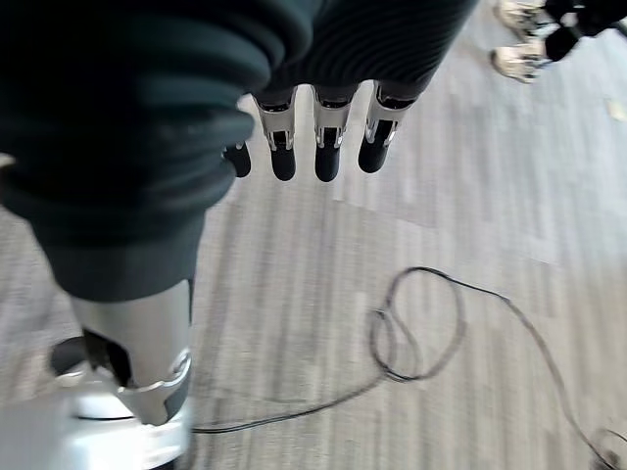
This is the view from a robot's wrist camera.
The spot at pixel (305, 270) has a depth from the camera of 26.1in.
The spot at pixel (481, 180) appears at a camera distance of 35.7in.
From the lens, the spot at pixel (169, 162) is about 1.9in away.
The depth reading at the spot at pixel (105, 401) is 9.3in.
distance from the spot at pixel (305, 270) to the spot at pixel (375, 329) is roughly 8.3in
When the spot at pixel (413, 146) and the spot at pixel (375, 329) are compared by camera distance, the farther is the spot at pixel (413, 146).
